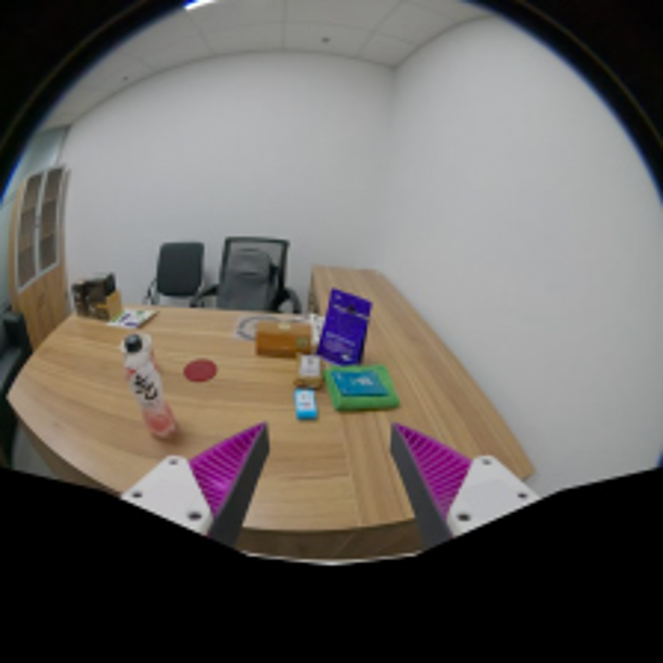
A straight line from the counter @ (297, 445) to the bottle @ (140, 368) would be 312 millimetres long.
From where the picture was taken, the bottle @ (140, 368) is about 317 millimetres away.
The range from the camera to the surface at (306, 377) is 596 millimetres.
